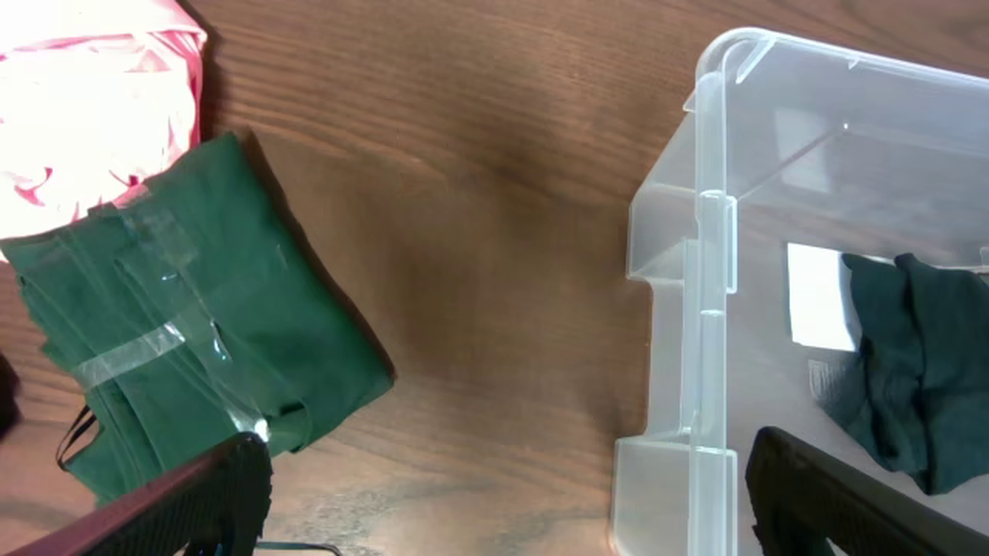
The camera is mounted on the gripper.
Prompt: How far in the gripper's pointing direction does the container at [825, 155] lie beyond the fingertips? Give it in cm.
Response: 23.0 cm or so.

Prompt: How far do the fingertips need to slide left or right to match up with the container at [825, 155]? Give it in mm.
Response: Maybe 197 mm right.

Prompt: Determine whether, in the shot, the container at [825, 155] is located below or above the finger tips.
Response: In the shot, the container at [825, 155] is above the finger tips.

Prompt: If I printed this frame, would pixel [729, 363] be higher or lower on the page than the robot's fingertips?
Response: In the frame, pixel [729, 363] appears higher than the robot's fingertips.

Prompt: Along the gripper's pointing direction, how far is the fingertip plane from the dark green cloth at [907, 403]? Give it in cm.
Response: 18.7 cm in the pointing direction.

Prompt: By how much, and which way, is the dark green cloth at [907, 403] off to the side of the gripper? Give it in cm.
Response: Probably 27.0 cm right.

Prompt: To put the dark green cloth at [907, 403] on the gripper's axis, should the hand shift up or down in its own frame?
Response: Move the gripper down.

